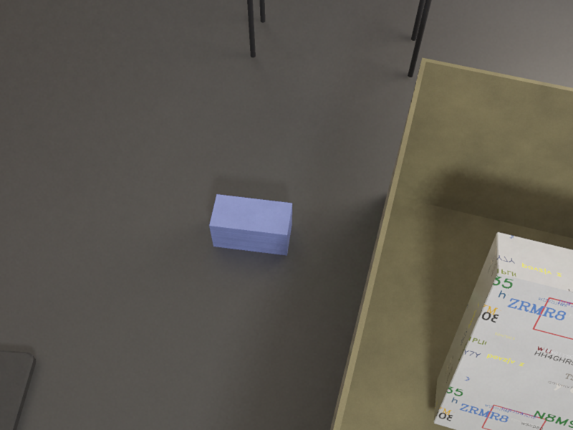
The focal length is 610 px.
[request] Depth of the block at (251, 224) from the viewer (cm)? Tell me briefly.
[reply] About 66.3cm from the camera.
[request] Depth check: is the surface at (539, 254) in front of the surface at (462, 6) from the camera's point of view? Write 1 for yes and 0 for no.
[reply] 1
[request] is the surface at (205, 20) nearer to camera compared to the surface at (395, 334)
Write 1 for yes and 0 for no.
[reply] 0
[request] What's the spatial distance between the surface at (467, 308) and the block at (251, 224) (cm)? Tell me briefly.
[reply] I get 24.2cm.
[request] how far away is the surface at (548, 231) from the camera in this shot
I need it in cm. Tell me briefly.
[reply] The surface at (548, 231) sits about 70.7cm away.
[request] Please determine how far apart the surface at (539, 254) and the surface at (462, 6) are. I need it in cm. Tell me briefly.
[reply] I get 56.3cm.
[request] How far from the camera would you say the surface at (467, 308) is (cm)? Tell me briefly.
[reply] About 54.7cm from the camera.
